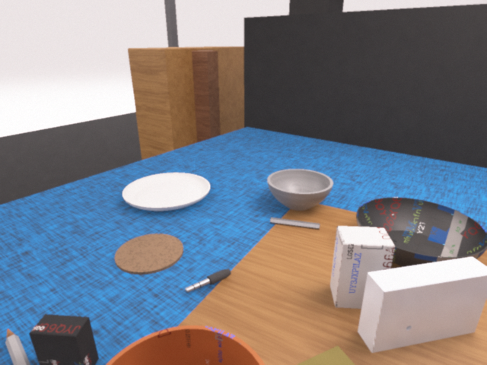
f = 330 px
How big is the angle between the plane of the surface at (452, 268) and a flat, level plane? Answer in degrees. 0°
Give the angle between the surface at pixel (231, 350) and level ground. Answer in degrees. 89°
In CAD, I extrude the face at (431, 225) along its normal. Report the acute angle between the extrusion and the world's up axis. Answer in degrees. 46°
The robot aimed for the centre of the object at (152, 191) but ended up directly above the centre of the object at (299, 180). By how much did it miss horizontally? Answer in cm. 23.7 centimeters
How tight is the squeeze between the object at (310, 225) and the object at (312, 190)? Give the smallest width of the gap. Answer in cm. 2.9 centimeters
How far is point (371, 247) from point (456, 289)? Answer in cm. 7.6 centimeters
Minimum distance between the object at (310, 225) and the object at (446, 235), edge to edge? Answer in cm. 5.7 centimeters
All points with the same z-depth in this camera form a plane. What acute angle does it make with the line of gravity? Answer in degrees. 23°
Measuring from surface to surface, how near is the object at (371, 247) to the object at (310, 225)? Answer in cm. 12.3 centimeters
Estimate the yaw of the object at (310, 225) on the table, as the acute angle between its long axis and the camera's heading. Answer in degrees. 74°
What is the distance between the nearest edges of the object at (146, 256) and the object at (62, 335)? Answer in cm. 11.8 centimeters
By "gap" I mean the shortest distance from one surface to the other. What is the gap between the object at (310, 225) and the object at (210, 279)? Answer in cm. 13.4 centimeters
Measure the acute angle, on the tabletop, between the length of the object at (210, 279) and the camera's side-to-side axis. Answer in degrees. 35°
